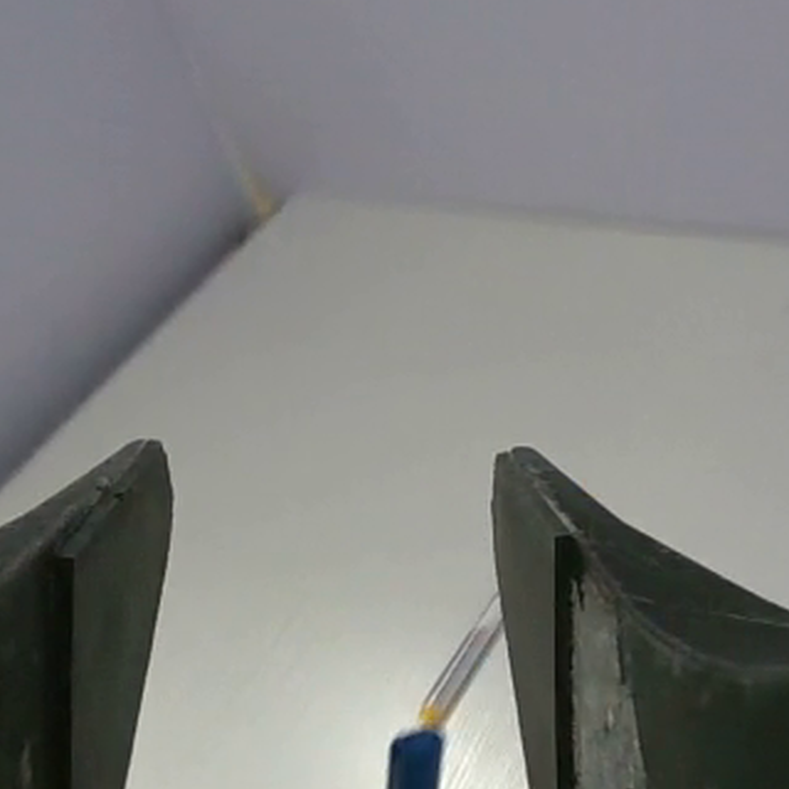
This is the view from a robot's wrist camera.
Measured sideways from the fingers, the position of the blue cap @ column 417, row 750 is 1.7 centimetres right.
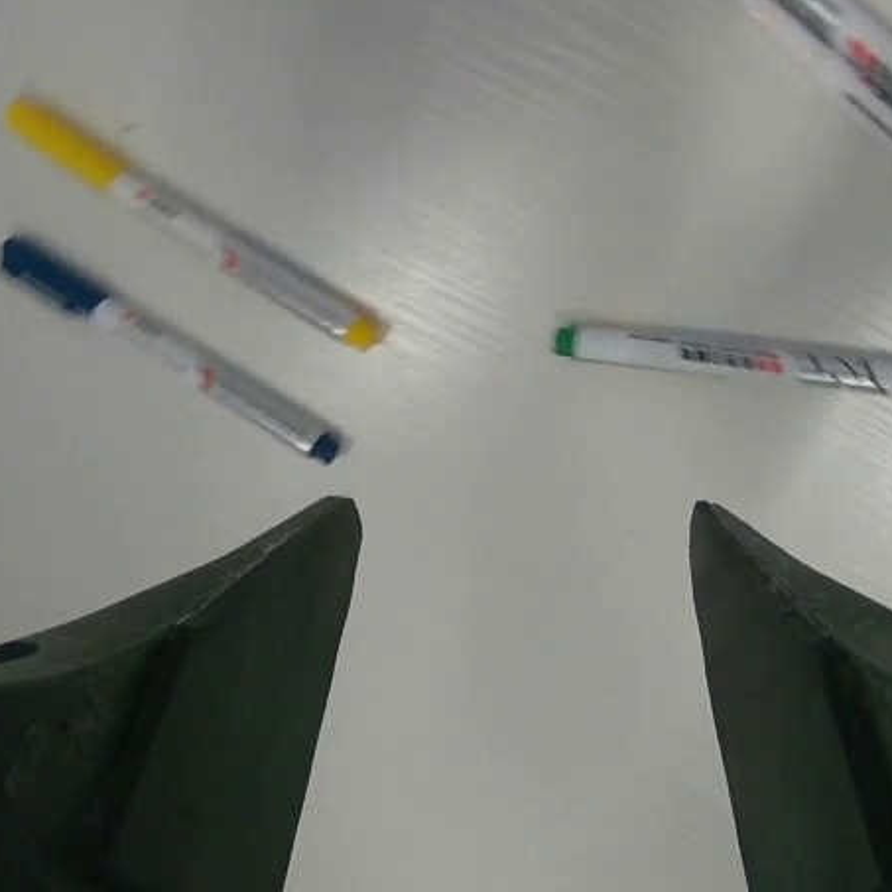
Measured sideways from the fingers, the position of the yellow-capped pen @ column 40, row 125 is 17.2 centimetres left.
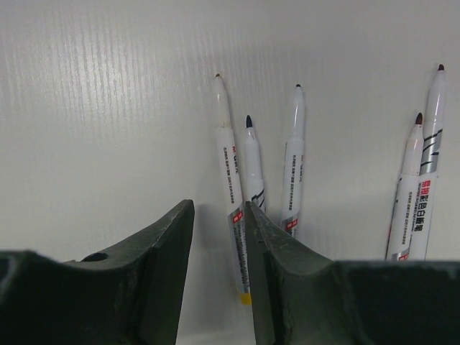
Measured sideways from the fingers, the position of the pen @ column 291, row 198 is 3.4 centimetres right.
